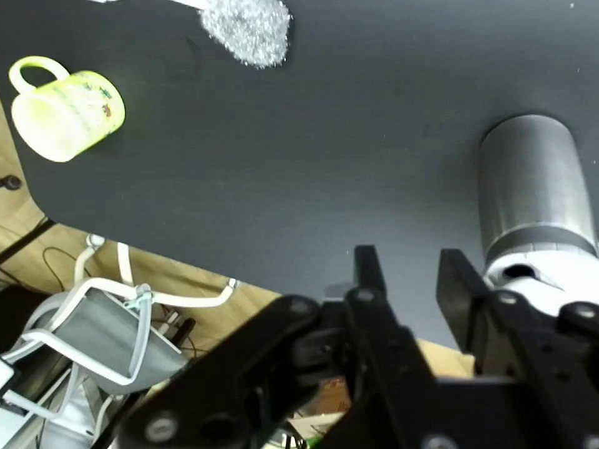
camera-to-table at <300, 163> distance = 594 mm
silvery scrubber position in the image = <248, 29>
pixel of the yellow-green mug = <65, 118>
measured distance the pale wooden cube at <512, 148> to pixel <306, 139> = Not in view
